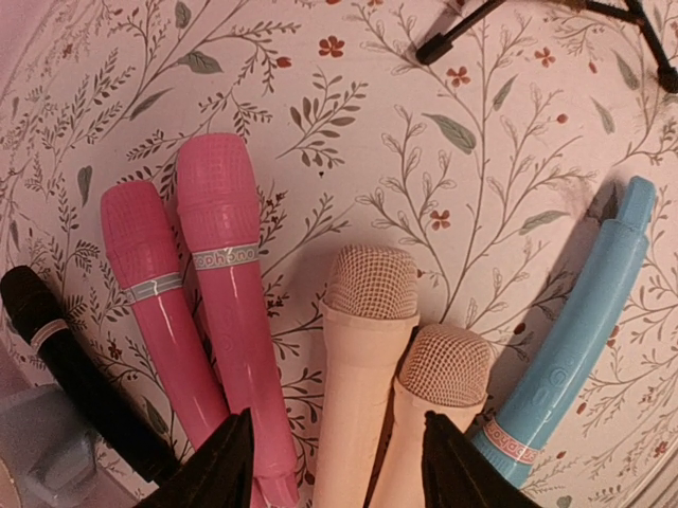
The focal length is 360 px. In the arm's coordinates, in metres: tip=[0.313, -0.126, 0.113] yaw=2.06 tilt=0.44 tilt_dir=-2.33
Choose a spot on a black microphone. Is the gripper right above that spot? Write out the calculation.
Black microphone: at (36, 314)
Going straight down, the gripper lands at: (358, 358)
Error right in the image ≈ -0.242 m
Error up in the image ≈ 0.000 m
Image right, in the arm's axes = (cos(yaw), sin(yaw)) = (cos(2.06), sin(2.06)) = (-0.470, 0.883)
Image up, in the arm's axes = (-sin(yaw), cos(yaw)) = (-0.883, -0.470)
Move = error right × image right + error up × image up = -0.242 × (-0.470, 0.883) + 0.000 × (-0.883, -0.470) = (0.114, -0.214) m
Goal = tip + move = (0.313, -0.126) + (0.114, -0.214) = (0.427, -0.340) m
Length of the move = √(0.114² + (-0.214)²) = 0.242 m
Lined up (within 0.02 m)? 0.242 ≥ 0.02, so no
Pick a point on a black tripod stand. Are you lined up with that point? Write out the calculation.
Black tripod stand: at (439, 44)
Going straight down, the gripper lands at: (358, 358)
Error right in the image ≈ 0.046 m
Error up in the image ≈ 0.168 m
Image right, in the arm's axes = (cos(yaw), sin(yaw)) = (cos(2.06), sin(2.06)) = (-0.470, 0.883)
Image up, in the arm's axes = (-sin(yaw), cos(yaw)) = (-0.883, -0.470)
Move = error right × image right + error up × image up = 0.046 × (-0.470, 0.883) + 0.168 × (-0.883, -0.470) = (-0.170, -0.038) m
Goal = tip + move = (0.313, -0.126) + (-0.170, -0.038) = (0.143, -0.164) m
Length of the move = √((-0.170)² + (-0.038)²) = 0.174 m
Lined up (within 0.02 m)? 0.174 ≥ 0.02, so no
